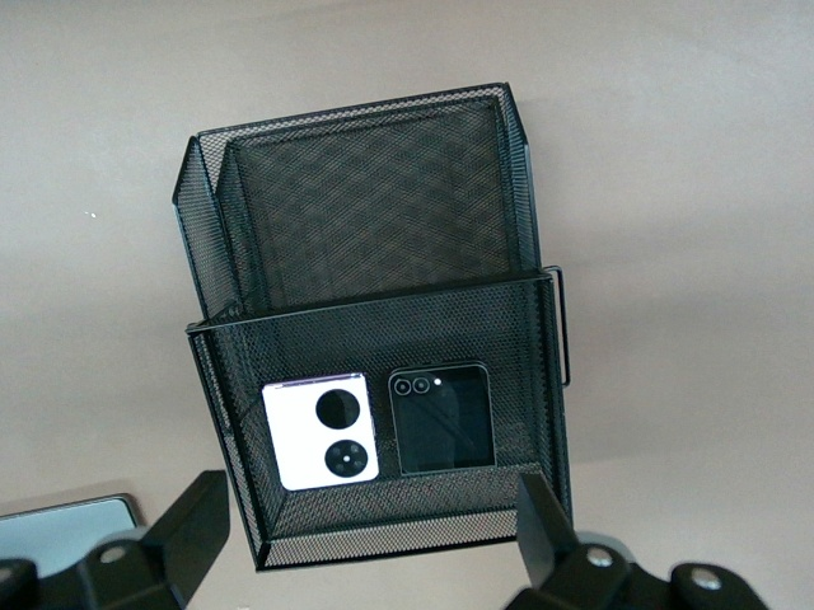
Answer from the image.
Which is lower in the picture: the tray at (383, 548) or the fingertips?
The tray at (383, 548).

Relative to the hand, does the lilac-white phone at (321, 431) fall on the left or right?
left

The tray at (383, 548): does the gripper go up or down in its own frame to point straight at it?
down

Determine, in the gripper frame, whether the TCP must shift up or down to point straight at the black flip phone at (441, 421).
down

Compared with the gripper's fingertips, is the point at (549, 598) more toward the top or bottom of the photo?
Bottom.

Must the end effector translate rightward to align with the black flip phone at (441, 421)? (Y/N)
Y.

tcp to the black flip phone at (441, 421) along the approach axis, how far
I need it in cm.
18.6

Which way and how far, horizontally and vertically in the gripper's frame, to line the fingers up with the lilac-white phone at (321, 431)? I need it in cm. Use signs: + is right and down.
[-5.2, 5.2]

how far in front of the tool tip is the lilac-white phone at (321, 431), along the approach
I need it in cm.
18.7

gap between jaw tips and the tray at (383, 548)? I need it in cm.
25.0

